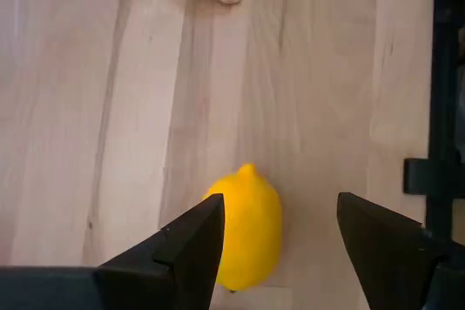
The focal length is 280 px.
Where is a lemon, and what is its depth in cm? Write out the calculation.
Location: (252, 251)
Edge pixels: (238, 170), (255, 285)
Size in pixels = √((255 − 238)² + (285 − 170)²) = 116 px
True size ≈ 6.4 cm
Distance = focal length × true size ÷ size in pixels = 280 × 6.4 ÷ 116 = 15.4 cm
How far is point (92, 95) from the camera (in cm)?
19.4
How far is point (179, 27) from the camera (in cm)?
20.1
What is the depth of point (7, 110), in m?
0.190
